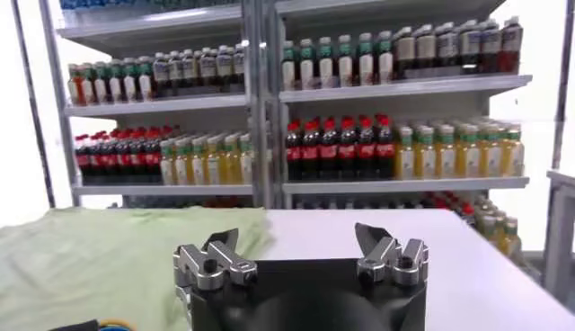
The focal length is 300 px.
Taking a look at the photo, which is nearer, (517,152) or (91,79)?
(517,152)

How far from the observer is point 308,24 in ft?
4.40

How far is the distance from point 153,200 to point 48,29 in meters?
0.87

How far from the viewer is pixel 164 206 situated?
1445mm

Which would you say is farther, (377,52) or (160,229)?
(377,52)

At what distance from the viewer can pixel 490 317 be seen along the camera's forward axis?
0.29 meters

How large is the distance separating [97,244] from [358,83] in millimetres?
961

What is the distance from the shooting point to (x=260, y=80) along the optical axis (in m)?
1.03

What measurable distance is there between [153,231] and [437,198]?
1.06 m

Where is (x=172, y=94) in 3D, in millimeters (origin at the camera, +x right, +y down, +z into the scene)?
(-498, -310, 1245)

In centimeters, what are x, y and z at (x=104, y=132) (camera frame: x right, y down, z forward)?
(-92.3, -17.9, 146.6)

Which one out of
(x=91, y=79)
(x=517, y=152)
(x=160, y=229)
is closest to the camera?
(x=160, y=229)

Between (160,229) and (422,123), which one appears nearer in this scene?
(160,229)

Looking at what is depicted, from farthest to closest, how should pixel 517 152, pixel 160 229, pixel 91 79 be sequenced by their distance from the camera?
pixel 91 79, pixel 517 152, pixel 160 229

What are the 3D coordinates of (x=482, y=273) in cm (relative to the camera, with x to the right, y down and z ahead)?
(23.5, 12.9, 36.3)

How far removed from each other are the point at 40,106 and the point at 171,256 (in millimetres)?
1233

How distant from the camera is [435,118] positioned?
4.381 feet

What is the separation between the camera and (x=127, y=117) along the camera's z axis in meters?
1.59

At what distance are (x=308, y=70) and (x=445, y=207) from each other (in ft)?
2.38

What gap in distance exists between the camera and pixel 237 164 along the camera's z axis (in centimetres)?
120.8

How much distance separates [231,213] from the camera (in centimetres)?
62.2

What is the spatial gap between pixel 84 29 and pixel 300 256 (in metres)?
1.45

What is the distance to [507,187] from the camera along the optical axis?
1031 mm
